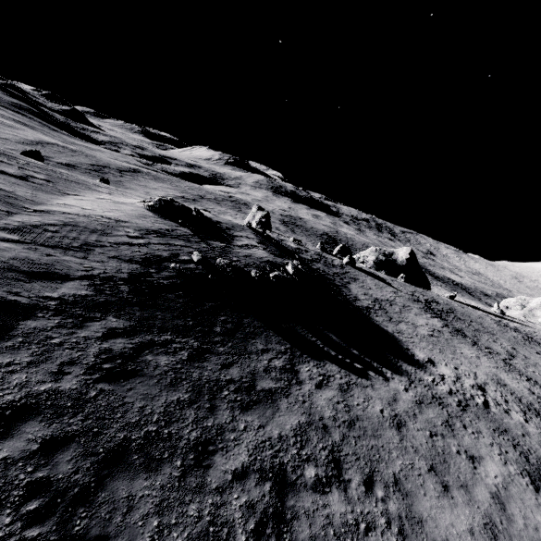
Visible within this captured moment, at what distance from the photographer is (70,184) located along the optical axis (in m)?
22.2

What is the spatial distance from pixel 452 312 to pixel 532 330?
831 inches

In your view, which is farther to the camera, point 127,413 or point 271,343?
point 271,343

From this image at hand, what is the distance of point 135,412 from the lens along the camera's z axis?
293 inches

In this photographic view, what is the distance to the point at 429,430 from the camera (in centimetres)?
1247

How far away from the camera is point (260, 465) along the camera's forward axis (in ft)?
25.6

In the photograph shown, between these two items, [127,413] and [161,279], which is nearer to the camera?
[127,413]

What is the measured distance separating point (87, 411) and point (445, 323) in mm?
32800

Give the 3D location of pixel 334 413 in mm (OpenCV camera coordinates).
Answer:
(2408, 5421, 11166)

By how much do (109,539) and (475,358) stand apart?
2699cm

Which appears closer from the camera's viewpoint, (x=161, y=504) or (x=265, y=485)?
(x=161, y=504)

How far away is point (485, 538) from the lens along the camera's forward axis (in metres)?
8.46

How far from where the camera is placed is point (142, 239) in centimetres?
1714

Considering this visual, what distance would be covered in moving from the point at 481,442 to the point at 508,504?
3.17 meters

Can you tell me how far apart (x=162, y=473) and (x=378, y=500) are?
6.12 metres

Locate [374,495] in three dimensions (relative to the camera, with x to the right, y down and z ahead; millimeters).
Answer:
(2966, 6444, 8459)

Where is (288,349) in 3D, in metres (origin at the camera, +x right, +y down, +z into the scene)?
(0.88, 3.77, 14.16)

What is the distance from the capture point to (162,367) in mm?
9377

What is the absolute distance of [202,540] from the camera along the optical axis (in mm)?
5675

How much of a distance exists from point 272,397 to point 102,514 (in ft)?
20.2

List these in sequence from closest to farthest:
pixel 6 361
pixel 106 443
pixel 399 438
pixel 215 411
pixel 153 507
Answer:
pixel 153 507, pixel 106 443, pixel 6 361, pixel 215 411, pixel 399 438

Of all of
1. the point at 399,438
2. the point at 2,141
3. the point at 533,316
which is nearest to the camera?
the point at 399,438

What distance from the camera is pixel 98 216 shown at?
17.4 m
